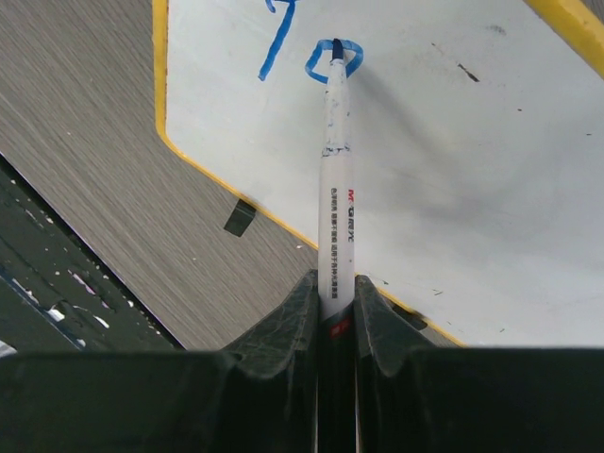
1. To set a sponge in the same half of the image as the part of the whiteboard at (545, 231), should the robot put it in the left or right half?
right
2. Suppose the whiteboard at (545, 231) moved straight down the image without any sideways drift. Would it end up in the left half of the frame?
no
